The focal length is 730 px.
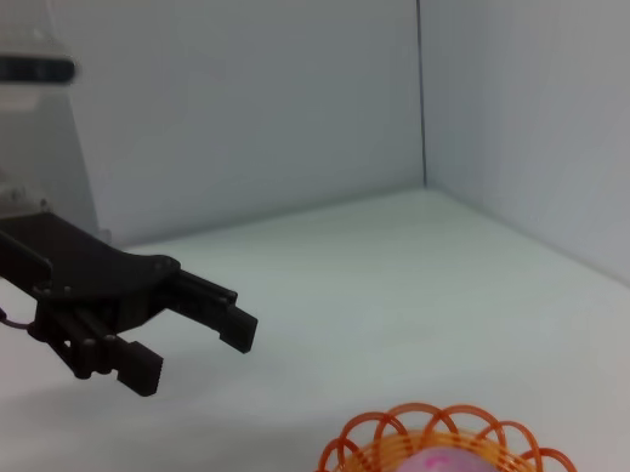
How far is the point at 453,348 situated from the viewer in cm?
54.5

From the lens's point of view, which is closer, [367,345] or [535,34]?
[367,345]

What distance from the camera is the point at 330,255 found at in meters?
0.73

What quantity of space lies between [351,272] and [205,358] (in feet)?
0.60

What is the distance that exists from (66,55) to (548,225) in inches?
18.21

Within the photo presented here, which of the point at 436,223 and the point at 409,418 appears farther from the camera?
the point at 436,223

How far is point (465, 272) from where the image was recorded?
668mm

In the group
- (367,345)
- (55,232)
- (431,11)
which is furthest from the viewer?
(431,11)

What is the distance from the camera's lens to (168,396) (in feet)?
1.70

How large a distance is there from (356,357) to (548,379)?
13.4 centimetres

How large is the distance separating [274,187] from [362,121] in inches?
5.10

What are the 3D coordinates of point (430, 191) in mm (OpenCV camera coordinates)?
(141, -55, 895)

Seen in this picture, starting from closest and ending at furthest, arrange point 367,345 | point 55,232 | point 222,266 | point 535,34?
point 55,232
point 367,345
point 535,34
point 222,266

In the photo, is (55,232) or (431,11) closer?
(55,232)

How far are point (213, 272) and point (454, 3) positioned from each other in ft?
1.23

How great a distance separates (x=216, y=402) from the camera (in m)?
0.51

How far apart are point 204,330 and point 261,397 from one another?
0.12 metres

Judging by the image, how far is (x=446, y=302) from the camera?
614 millimetres

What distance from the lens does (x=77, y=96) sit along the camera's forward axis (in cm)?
76.1

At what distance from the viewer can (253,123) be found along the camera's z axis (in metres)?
0.82

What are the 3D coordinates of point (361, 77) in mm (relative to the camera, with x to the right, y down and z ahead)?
(53, -184, 847)

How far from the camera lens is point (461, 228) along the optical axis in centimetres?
76.9

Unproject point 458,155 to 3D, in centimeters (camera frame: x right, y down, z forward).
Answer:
(16.2, -9.1, 83.0)
